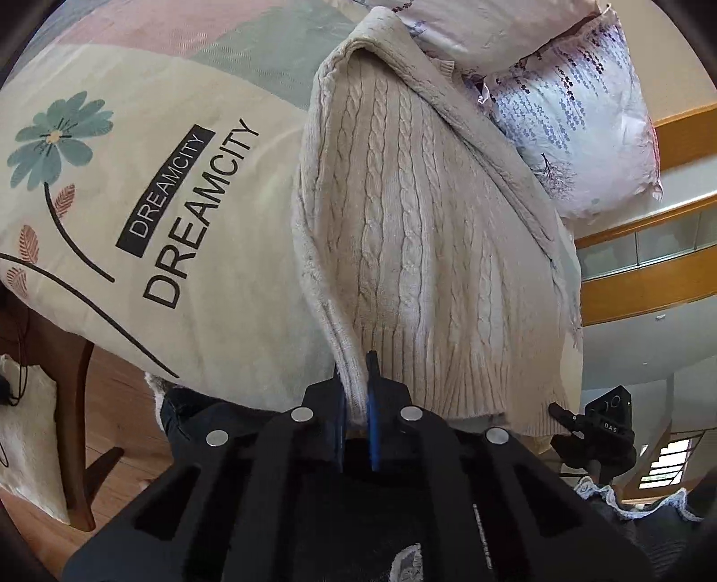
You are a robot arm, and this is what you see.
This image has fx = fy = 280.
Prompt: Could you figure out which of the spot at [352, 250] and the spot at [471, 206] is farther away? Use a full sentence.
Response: When the spot at [352, 250] and the spot at [471, 206] are compared by camera distance, the farther is the spot at [471, 206].

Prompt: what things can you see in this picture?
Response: a knit garment on a printed bedspread, a couple of pillows, a dark gripper, some wooden furniture and a wood floor.

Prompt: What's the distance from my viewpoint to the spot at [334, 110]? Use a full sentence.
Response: Seen from the camera, the spot at [334, 110] lies at a depth of 140 mm.

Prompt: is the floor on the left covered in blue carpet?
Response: no, the floor there is brown wood.

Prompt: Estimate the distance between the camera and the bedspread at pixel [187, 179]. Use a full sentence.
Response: The photo places the bedspread at pixel [187, 179] at a depth of 97 mm.

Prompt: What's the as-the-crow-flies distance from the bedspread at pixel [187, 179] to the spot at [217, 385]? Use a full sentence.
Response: The bedspread at pixel [187, 179] and the spot at [217, 385] are 87 mm apart.

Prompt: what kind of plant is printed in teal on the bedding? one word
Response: flower

